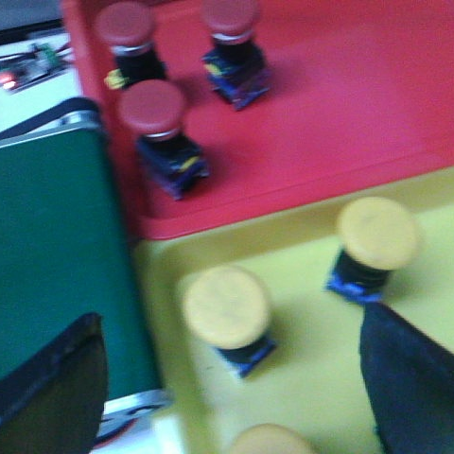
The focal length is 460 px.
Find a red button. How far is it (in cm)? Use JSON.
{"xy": [126, 23], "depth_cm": 29.1}
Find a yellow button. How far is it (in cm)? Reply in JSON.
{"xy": [226, 302], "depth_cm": 20.5}
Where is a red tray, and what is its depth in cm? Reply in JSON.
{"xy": [392, 90], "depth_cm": 35.2}
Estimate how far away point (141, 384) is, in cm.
19.8
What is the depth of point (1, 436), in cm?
6.8
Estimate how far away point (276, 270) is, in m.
0.293
